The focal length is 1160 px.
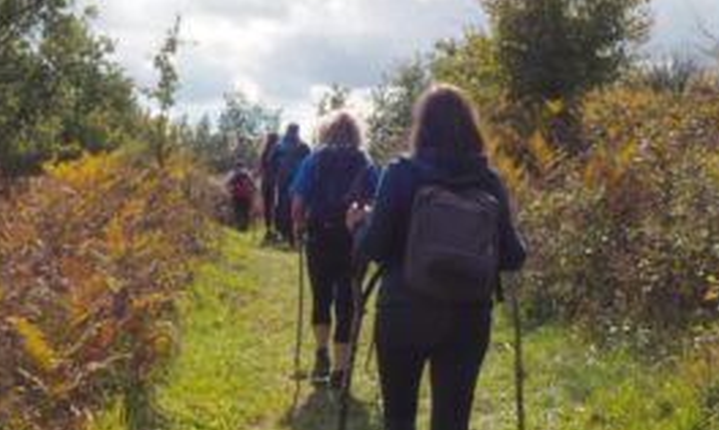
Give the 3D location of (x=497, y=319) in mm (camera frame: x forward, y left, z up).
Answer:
(11755, -1376, -1057)

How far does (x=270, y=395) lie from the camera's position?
919cm

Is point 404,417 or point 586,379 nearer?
point 404,417

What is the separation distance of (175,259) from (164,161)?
929 cm

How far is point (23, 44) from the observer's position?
3397cm

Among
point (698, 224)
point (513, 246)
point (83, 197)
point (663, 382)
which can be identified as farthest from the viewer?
point (83, 197)

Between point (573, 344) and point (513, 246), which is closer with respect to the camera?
point (513, 246)

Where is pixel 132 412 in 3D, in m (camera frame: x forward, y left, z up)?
(7.76, 1.54, -1.33)

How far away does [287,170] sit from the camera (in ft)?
61.4

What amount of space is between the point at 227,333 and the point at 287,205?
7.92 metres

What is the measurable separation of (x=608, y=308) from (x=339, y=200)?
2889mm

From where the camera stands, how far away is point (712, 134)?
1197 cm

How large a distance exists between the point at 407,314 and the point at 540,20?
51.1 ft

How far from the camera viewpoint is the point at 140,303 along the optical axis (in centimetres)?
852

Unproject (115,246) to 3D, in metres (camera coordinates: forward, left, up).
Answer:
(10.73, 2.27, -0.29)

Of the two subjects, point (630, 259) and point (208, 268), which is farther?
point (208, 268)

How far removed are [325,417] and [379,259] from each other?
353cm

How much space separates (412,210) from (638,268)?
5.11 m

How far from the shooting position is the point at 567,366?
9253mm

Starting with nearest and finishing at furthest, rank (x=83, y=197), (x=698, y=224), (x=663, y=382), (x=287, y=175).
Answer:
(x=663, y=382) < (x=698, y=224) < (x=83, y=197) < (x=287, y=175)

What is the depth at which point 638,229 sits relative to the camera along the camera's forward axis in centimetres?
1054

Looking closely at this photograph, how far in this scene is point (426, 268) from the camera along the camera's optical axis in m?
4.95

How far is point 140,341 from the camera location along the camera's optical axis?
28.4ft
